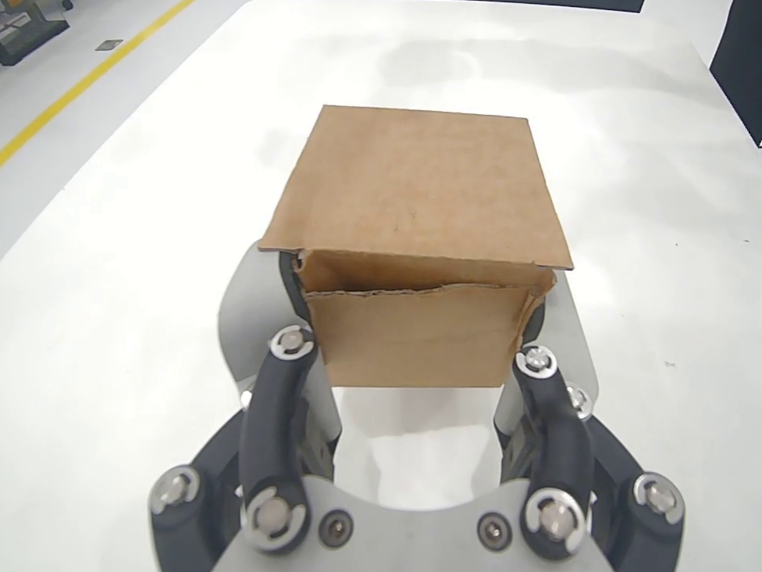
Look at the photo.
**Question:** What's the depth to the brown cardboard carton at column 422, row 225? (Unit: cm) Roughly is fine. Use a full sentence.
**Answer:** The z-distance from the camera to the brown cardboard carton at column 422, row 225 is 10 cm.

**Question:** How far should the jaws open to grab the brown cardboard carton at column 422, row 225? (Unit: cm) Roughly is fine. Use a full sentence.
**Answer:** Edge to edge, the brown cardboard carton at column 422, row 225 spans 8 cm.

